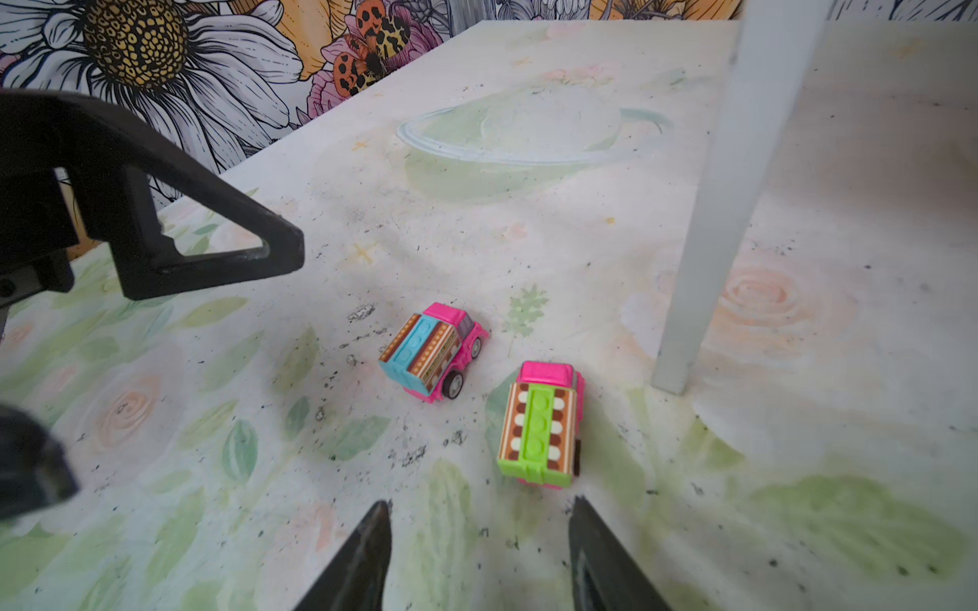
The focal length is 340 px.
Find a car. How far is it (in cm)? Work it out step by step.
Position in the image: (436, 344)
Edge pixels: (406, 391), (467, 314)
Size in the image = √((467 - 406)² + (391 - 314)²) = 98 px
True size ≈ 4.4 cm
Distance = focal length · true size / size in the image = 340 · 4.4 / 98 = 15.3 cm
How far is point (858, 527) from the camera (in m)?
0.110
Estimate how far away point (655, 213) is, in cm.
21.3
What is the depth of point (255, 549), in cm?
15.0
